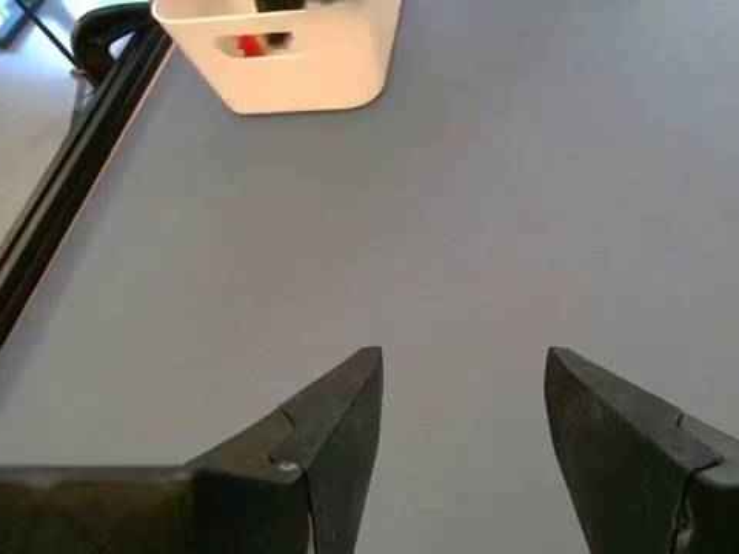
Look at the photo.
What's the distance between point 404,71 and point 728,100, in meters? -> approx. 0.213 m
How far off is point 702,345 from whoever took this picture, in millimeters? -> approx. 217 mm
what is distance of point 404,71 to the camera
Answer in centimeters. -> approx. 36.1 cm
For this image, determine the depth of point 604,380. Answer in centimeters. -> approx. 8.3 cm
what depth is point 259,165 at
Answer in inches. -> approx. 13.7 in
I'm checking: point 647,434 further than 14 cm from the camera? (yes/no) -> no
